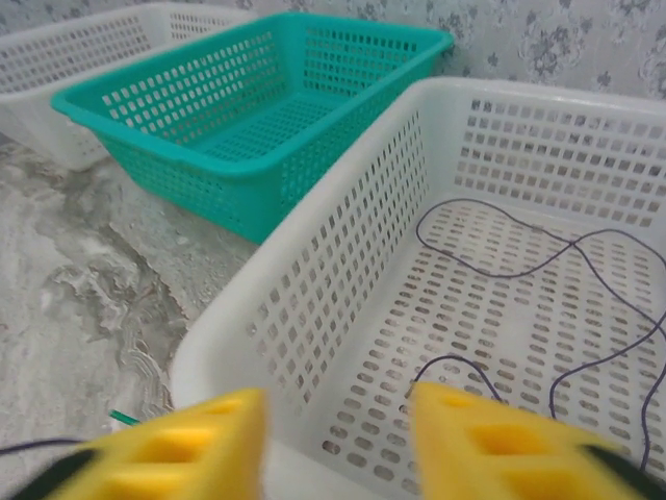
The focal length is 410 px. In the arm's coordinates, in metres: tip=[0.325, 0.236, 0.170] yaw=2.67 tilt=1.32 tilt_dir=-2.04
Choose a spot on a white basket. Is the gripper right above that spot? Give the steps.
White basket: at (313, 261)
Spot straight below the gripper: (344, 482)
Offset right in the image: about -0.014 m
Offset up in the image: about 0.118 m
Image right, in the arm's axes = (cos(yaw), sin(yaw)) = (cos(2.67), sin(2.67)) = (-0.891, 0.454)
Image up, in the arm's axes = (-sin(yaw), cos(yaw)) = (-0.454, -0.891)
Move = offset right * image right + offset up * image up = -0.014 * (-0.891, 0.454) + 0.118 * (-0.454, -0.891) = (-0.041, -0.111) m
Goal = tip + move = (0.325, 0.236) + (-0.041, -0.111) = (0.284, 0.125) m
Distance to move = sqrt((-0.041)^2 + (-0.111)^2) = 0.118 m
Lined up (within 0.02 m)? 0.118 >= 0.02, so no
